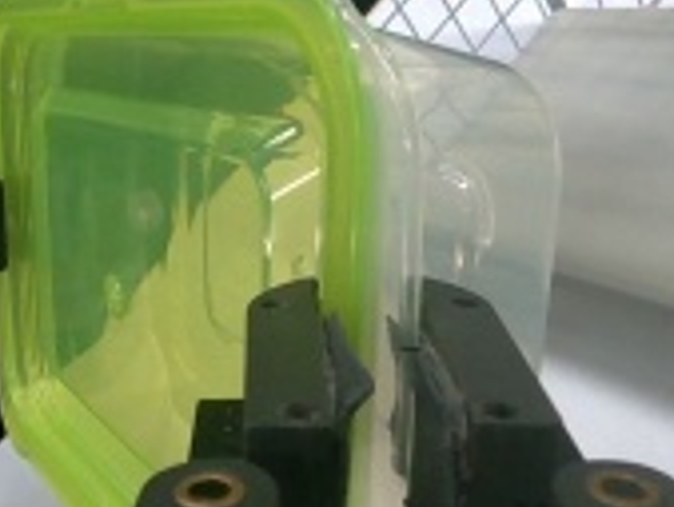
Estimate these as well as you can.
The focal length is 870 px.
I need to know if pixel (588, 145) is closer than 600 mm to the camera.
yes
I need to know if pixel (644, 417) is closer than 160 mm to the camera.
no
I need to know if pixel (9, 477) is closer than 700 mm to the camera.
yes
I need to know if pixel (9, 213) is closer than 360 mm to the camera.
yes
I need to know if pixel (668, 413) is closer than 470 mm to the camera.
yes
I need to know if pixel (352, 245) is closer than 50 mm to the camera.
no
